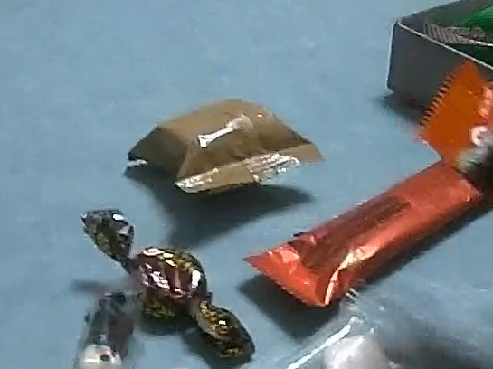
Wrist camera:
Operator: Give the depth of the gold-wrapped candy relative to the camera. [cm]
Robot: It's roughly 21.4 cm from the lens.
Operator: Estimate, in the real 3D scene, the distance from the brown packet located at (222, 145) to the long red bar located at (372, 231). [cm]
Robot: 6.5 cm
